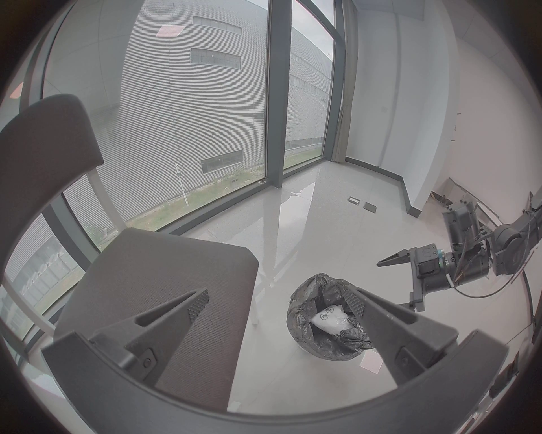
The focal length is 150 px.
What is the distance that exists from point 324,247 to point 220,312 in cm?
78.0

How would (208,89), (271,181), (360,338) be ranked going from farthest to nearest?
(271,181) > (208,89) > (360,338)

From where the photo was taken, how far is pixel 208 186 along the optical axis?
0.987 m

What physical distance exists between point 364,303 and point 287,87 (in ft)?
4.456

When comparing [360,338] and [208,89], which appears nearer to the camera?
[360,338]

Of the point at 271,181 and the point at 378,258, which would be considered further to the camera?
the point at 271,181

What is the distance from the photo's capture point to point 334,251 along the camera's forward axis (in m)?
0.818

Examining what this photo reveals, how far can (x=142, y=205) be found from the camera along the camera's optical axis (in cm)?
66.2

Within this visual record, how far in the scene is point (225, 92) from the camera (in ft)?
2.470

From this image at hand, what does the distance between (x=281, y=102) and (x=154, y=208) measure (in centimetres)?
116.5

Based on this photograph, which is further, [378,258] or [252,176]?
[252,176]

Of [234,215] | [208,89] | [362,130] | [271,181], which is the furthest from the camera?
[362,130]

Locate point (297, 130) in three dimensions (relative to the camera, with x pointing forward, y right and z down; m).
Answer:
(1.525, 0.300, -0.996)

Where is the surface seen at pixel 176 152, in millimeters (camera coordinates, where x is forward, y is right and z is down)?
(713, -543, -372)

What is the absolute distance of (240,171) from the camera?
117.2 cm

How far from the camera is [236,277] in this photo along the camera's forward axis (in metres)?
0.215

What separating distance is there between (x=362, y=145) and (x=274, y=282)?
2683 mm

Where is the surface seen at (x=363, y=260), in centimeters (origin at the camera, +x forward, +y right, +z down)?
(76.3, 54.8, 26.0)

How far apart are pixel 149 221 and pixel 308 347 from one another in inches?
38.84

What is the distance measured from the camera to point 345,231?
3.162ft

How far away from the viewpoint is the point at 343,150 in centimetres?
220.2

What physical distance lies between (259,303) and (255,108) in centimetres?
130.1

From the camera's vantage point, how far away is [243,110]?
0.925 metres
